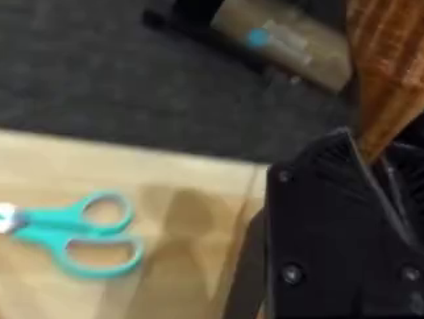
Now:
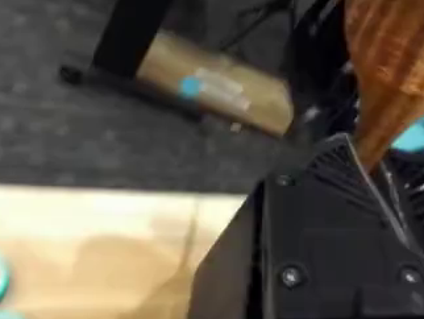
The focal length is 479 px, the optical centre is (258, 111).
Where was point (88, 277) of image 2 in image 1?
[179, 216]
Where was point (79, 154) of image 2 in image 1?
[155, 92]
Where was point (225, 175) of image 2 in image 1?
[280, 127]
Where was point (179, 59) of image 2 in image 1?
[251, 10]
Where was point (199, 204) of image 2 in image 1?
[256, 172]
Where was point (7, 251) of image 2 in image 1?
[130, 193]
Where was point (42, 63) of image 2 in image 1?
[128, 5]
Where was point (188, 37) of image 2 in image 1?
out of view
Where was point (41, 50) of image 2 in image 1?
out of view
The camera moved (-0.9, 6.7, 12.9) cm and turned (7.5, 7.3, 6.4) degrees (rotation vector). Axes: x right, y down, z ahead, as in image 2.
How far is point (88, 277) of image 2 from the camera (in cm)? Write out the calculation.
Same point in image 1: (179, 216)
Lens distortion: small
With the camera's turn undone = (179, 216) rotated by (-7.5, -7.3, -6.4) degrees = (127, 301)
Parallax in x = 127 - 88 = 39 px
Pixels from centre = 127 - 258 = -131 px
Depth = (focal length × move right - pixels from centre × move ahead) / parallax = (479 × (-0.9) - (-131) × 12.9) / 39 = (-431.1 - (-1689.9)) / 39 = 1258.8 / 39 = 32.3 cm
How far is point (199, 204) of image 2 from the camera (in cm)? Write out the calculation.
Same point in image 1: (256, 172)
Lens distortion: small
With the camera's turn undone = (256, 172) rotated by (-7.5, -7.3, -6.4) degrees = (204, 241)
Parallax in y = 241 - 204 = 37 px
Pixels from centre = 241 - 111 = 130 px
Depth = (focal length × move down - pixels from centre × move ahead) / parallax = (479 × 6.7 - 130 × 12.9) / 37 = (3209.3 - 1677) / 37 = 1532.3 / 37 = 41.4 cm
